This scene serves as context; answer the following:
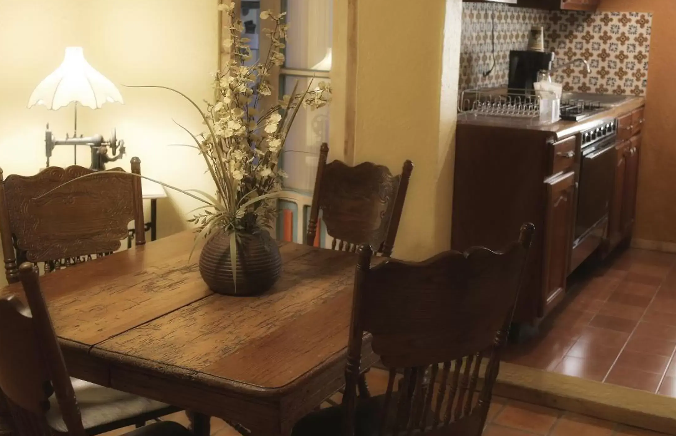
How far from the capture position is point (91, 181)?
290cm

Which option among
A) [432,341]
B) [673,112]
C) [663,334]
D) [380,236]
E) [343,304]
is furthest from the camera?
[673,112]

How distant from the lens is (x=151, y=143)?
178 inches

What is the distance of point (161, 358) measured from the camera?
1980 millimetres

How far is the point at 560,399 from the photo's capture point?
11.7 feet

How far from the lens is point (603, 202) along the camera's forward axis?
490 centimetres

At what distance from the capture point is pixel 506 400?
3633 mm

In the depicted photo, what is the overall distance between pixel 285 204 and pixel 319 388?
2.59 m

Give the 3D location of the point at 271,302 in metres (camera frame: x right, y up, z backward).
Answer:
(-0.18, -0.23, -2.38)

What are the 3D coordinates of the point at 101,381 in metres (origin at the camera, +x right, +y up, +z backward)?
(-0.54, -0.38, -2.05)

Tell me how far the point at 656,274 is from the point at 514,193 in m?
1.91

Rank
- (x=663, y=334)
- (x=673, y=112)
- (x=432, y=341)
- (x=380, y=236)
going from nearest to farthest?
(x=432, y=341), (x=380, y=236), (x=663, y=334), (x=673, y=112)

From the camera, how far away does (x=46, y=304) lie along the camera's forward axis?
1920 millimetres

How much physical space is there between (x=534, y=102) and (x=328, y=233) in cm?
187

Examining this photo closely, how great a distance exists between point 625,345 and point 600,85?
98.4 inches

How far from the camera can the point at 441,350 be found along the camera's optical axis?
1.92 m

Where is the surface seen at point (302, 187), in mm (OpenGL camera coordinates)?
(-183, 158, -4476)

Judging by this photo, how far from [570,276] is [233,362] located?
354 centimetres

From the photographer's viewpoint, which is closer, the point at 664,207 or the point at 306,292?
the point at 306,292

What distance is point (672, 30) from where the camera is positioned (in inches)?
222

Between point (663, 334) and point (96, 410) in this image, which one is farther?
point (663, 334)

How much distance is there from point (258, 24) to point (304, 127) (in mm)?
1296

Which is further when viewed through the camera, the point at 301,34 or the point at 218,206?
the point at 301,34
